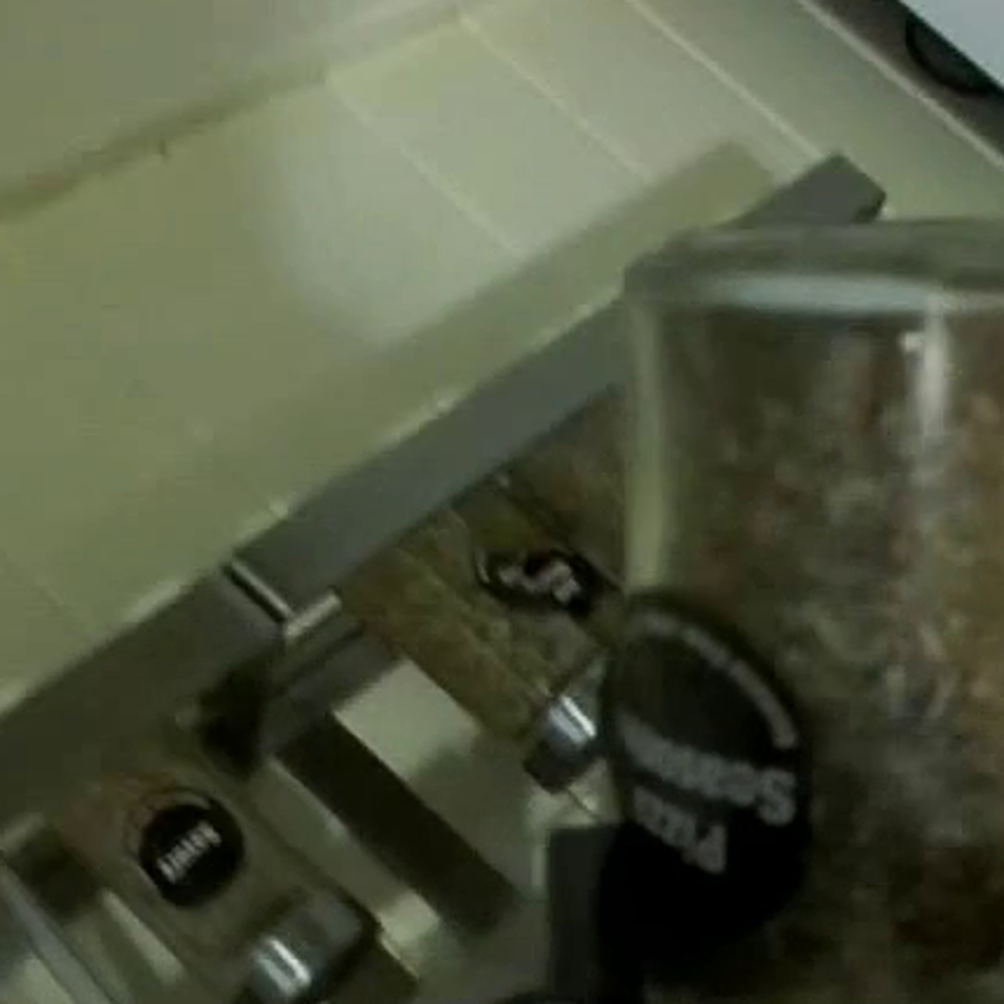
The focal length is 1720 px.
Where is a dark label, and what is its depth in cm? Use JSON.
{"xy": [186, 843], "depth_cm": 44.8}
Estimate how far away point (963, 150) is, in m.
0.80
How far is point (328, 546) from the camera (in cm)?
48.9
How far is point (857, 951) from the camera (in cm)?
14.1
